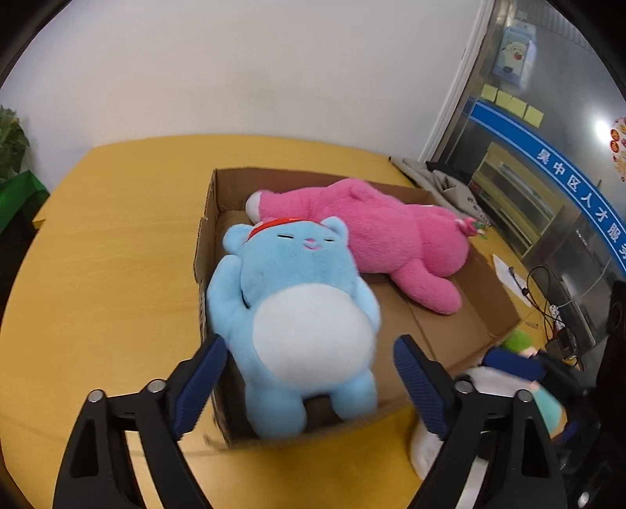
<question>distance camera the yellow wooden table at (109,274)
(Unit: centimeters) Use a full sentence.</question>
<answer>Measured from the camera, the yellow wooden table at (109,274) is 24.7 centimeters away.</answer>
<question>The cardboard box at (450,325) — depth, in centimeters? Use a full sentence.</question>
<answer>The distance from the camera to the cardboard box at (450,325) is 33.5 centimeters.</answer>
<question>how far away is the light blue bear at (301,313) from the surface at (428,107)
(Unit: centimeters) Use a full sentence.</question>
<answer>The distance of the surface at (428,107) from the light blue bear at (301,313) is about 102.9 centimeters.</answer>
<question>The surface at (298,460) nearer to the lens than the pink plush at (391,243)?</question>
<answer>Yes</answer>
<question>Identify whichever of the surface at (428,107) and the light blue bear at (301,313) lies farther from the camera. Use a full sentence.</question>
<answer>Of the pair the surface at (428,107) and the light blue bear at (301,313), the one farther out is the surface at (428,107).</answer>
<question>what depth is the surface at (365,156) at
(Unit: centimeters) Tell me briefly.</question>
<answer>The depth of the surface at (365,156) is 79.9 centimeters.</answer>
